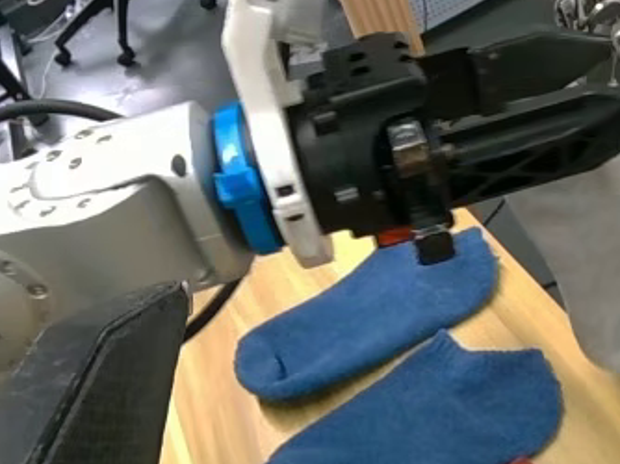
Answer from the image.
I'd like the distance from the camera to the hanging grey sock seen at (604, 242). The hanging grey sock seen at (604, 242) sits about 28.7 centimetres away.
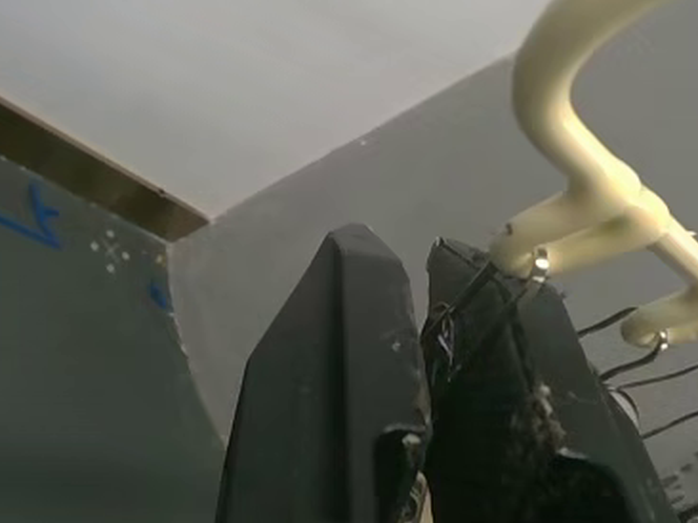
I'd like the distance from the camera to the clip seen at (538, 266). The clip seen at (538, 266) sits about 8.3 centimetres away.
